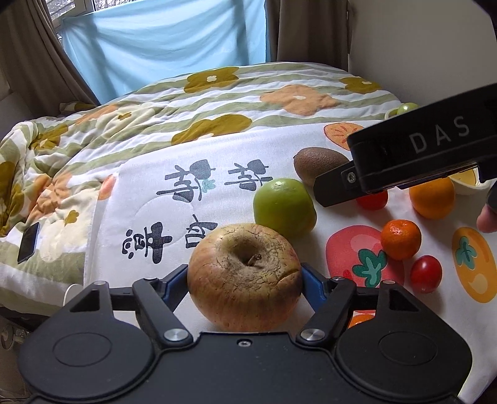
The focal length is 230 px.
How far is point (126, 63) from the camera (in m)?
1.086
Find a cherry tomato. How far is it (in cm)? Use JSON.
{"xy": [427, 268], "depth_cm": 14.1}
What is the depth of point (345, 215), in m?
0.210
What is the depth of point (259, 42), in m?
1.206
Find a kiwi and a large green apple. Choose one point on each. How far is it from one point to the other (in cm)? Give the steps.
Kiwi: at (311, 162), depth ≈ 21.9 cm
Large green apple: at (283, 205), depth ≈ 17.1 cm
Gap across the image ≈ 5.8 cm
Depth gap = 21.9 − 17.1 = 4.8 cm
Total distance = √(gap across the image² + depth gap²) = √(5.8² + 4.8²) = 7.5 cm
